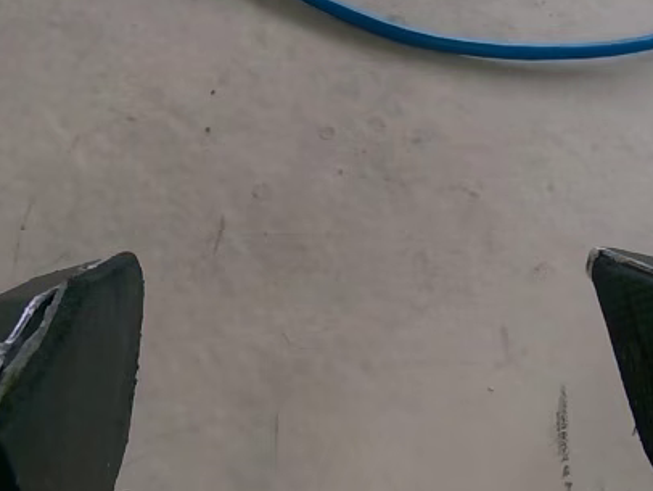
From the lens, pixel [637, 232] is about 18.3 centimetres away.
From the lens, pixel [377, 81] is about 18.9 centimetres away.
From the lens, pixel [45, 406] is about 6.5 centimetres away.
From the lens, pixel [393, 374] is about 15.0 centimetres away.
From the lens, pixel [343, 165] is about 17.0 centimetres away.
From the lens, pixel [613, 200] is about 18.6 centimetres away.
